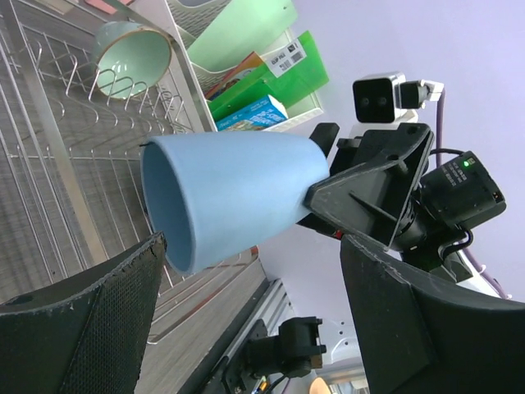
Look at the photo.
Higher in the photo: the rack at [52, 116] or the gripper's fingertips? The rack at [52, 116]
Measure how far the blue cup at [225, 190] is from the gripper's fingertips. 2.7cm
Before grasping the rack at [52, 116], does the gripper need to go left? Yes
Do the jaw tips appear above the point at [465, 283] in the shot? Yes
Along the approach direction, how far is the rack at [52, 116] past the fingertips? 13.7cm
